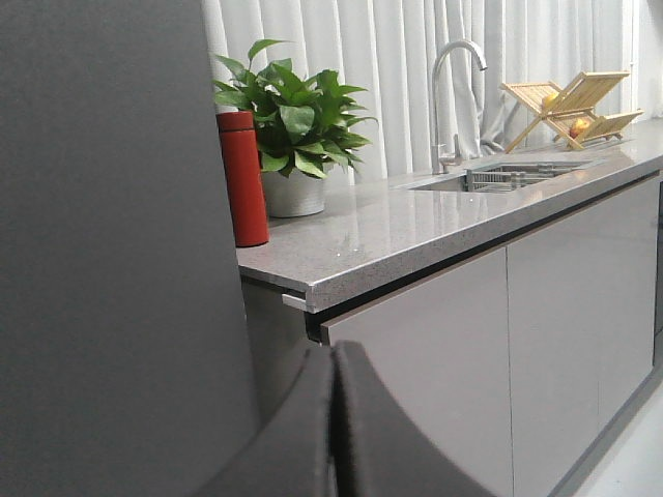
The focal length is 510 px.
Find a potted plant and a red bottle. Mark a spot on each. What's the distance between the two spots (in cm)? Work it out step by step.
Potted plant: at (305, 118), depth ≈ 104.3 cm
Red bottle: at (242, 180), depth ≈ 88.8 cm
Difference across the image ≈ 17.6 cm
Depth difference = 104.3 - 88.8 = 15.5 cm
Total distance = √(difference across the image² + depth difference²) = √(17.6² + 15.5²) = 23.5 cm
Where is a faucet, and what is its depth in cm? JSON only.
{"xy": [440, 159], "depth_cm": 173.9}
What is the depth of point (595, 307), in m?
1.38
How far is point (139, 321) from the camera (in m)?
0.52
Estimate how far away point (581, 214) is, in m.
1.23
